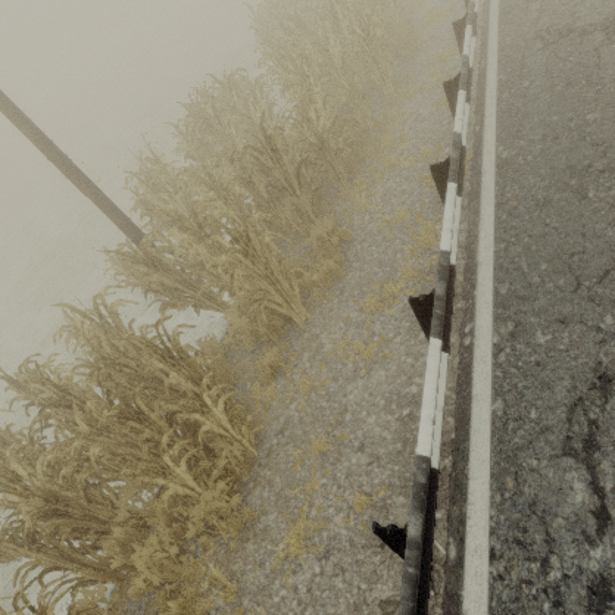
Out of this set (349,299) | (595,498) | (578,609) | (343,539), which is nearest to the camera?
(578,609)

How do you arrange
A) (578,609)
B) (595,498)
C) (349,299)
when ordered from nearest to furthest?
1. (578,609)
2. (595,498)
3. (349,299)

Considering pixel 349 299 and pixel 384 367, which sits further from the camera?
pixel 349 299

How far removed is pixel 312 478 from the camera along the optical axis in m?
4.73

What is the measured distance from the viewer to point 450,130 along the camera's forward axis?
7.56 meters

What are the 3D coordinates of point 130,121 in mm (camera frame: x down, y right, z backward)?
(-8624, -8225, -21168)

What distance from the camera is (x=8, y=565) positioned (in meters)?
6.56

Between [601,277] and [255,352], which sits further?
[255,352]

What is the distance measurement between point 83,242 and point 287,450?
11277 mm

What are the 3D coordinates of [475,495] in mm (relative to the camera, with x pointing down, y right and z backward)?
(1469, 1315, -3812)

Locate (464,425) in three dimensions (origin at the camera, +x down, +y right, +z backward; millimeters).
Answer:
(1038, 1372, -4252)

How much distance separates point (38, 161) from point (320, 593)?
29931 mm

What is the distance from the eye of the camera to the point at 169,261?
6.85 m

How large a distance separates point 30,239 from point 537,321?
17.6 metres

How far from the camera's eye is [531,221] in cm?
532

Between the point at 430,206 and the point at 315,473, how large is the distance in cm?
392

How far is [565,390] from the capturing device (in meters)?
3.97

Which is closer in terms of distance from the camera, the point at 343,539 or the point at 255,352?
the point at 343,539

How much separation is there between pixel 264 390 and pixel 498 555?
3085 mm

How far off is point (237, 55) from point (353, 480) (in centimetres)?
1940

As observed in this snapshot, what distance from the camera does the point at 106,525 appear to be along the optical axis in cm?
554
